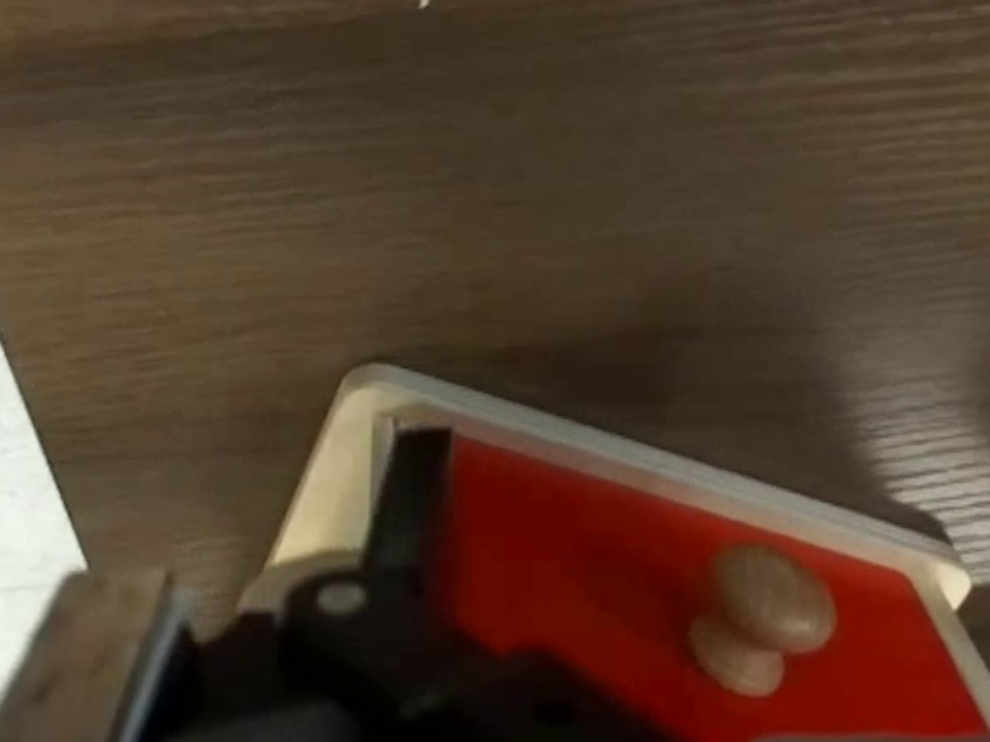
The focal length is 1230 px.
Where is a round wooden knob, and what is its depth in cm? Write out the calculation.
Pixel: (768, 595)
Endpoints: (713, 570), (832, 630)
Apparent size = √((832 - 713)² + (630 - 570)²) = 133 px
True size ≈ 2.2 cm
Distance from the camera = focal length × true size / apparent size = 1230 × 2.2 / 133 = 20.3 cm
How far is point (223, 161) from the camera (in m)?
0.23
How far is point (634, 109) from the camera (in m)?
0.23
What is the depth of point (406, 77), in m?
0.22
